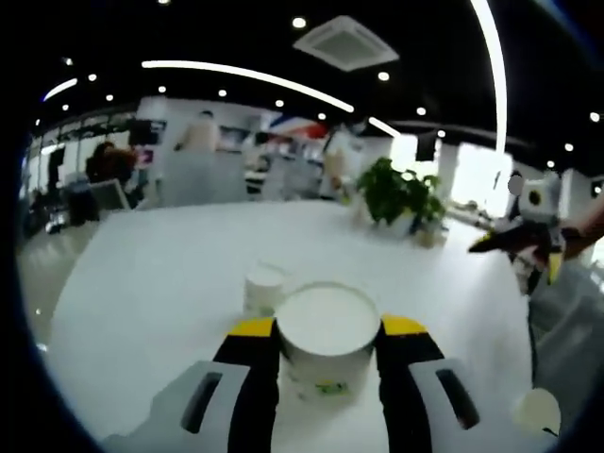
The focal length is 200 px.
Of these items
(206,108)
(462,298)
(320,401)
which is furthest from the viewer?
(206,108)

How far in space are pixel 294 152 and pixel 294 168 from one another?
1.81 m

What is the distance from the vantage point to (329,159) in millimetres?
1499

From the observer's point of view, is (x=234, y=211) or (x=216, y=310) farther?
(x=234, y=211)

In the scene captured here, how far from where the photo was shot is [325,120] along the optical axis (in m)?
5.42

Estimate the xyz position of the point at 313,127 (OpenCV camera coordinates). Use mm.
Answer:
(-285, -3047, 5315)

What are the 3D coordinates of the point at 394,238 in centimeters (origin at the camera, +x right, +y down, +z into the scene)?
(27.6, 2.3, 75.6)

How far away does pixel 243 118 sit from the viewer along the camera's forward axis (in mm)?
4102

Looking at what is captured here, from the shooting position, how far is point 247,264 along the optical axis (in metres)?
0.40

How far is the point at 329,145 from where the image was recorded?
150.5cm

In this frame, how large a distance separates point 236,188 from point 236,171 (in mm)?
91

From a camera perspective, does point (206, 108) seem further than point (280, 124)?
No

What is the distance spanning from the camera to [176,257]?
36.1 cm

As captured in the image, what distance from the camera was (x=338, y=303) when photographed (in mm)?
100

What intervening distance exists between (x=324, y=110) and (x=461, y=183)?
4354 millimetres

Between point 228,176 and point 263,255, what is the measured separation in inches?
26.38

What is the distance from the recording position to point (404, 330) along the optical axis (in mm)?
80

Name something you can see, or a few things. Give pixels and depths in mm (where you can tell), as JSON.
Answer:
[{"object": "table", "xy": [142, 274]}, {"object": "standing cup", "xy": [262, 289], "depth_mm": 216}]
